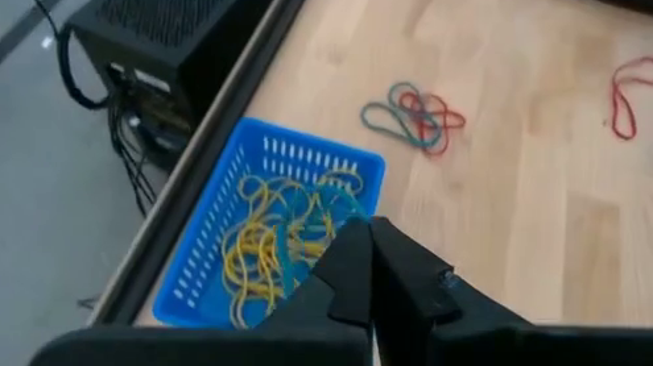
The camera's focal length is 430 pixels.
Pixel (627, 182) or pixel (38, 92): which one is farther away from the camera?

pixel (38, 92)

how far between pixel (627, 182) and pixel (242, 236)

35.2 centimetres

What is the depth separation between pixel (242, 236) and pixel (484, 150), the farther of the two?

7.8 centimetres

